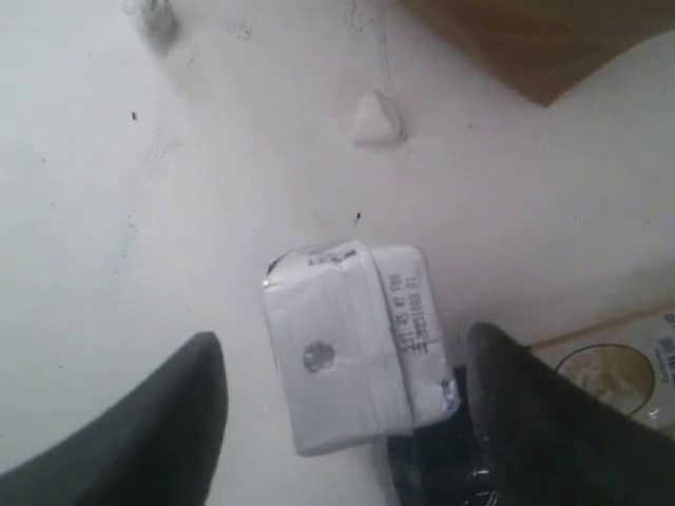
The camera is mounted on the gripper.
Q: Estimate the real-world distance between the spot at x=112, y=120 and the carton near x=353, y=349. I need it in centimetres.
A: 16.2
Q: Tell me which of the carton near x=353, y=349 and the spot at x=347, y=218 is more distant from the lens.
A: spot at x=347, y=218
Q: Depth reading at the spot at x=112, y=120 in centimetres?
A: 22.6
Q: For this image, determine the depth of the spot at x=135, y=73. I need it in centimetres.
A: 22.8
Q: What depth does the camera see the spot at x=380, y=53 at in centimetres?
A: 24.0
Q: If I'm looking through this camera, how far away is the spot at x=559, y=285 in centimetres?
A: 24.2
